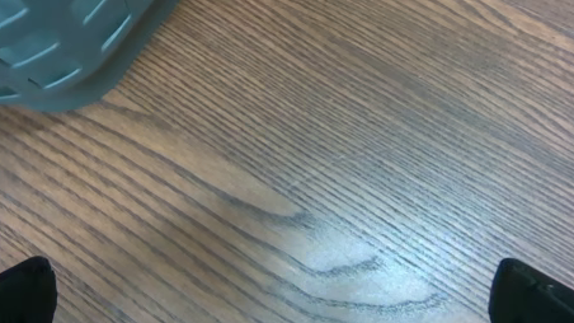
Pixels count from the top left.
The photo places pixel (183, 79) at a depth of 21.1 centimeters.
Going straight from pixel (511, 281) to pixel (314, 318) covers 11.3 centimeters.
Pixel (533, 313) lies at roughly 7.8 centimeters from the camera.
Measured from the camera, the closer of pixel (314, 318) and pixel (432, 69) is pixel (314, 318).
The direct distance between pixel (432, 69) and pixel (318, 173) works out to 8.4 centimeters.
